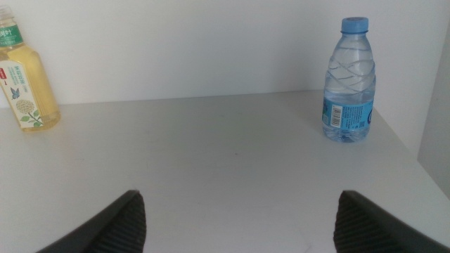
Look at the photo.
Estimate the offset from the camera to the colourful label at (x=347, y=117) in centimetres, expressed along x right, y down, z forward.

(16.7, -1.5, 41.7)

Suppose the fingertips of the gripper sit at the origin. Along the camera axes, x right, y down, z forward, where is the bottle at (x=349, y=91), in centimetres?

(15.7, -8.0, 28.9)

